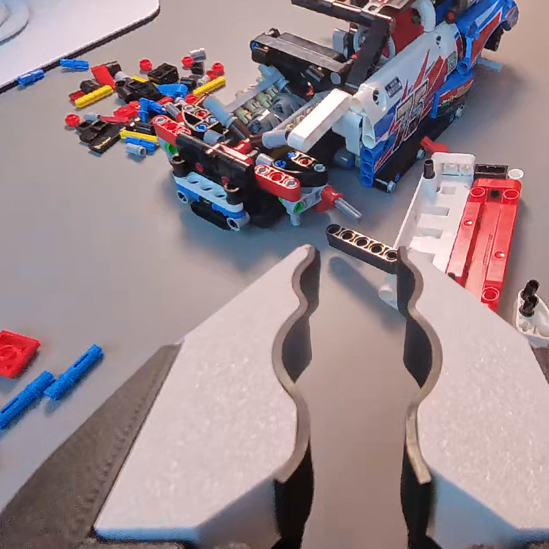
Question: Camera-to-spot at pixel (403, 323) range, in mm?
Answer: 197

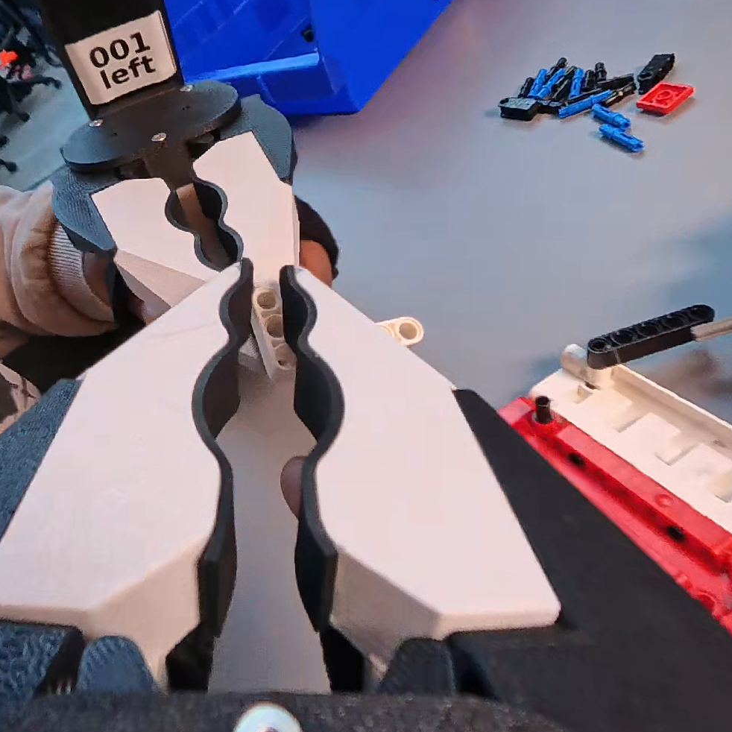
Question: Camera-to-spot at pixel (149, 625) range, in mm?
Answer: 66

